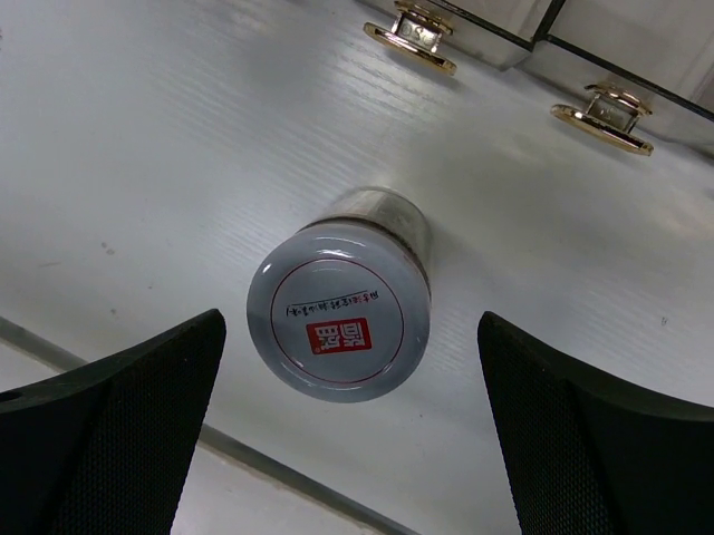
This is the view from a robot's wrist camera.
### Estimate depth: the spot at (575, 395).
0.080 m

### Is the spot at (654, 371) at less than 0.5 m from the camera? Yes or no?
yes

### Is distance camera to the spot at (427, 470) smaller than 0.56 m? Yes or no?
yes

### From where this photo was taken, how far away is the spot at (6, 323)?
0.285 m

